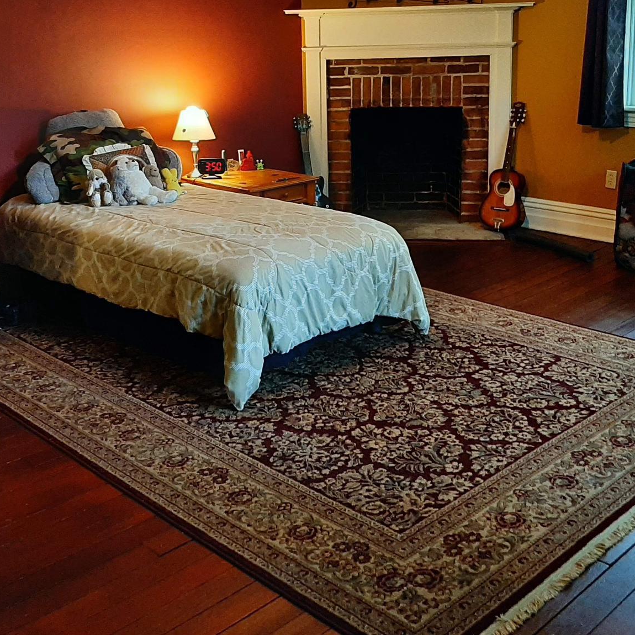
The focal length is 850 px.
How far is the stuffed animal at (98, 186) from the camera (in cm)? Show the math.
Opposite edges: (93, 168), (102, 206)
Real span ≈ 20.3 cm
Span in pixels = √((102 − 93)² + (206 − 168)²) = 39 px
Distance = focal length × real span / span in pixels = 850 × 20.3 / 39 = 442.4 cm
